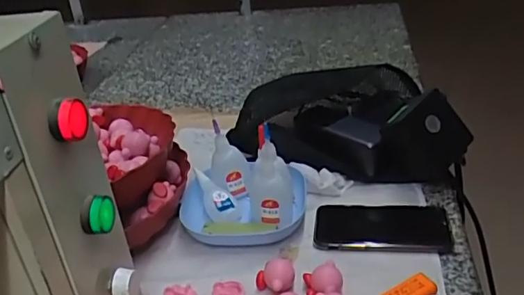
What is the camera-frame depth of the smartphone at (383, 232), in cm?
55.1
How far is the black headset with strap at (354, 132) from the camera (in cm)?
68.5
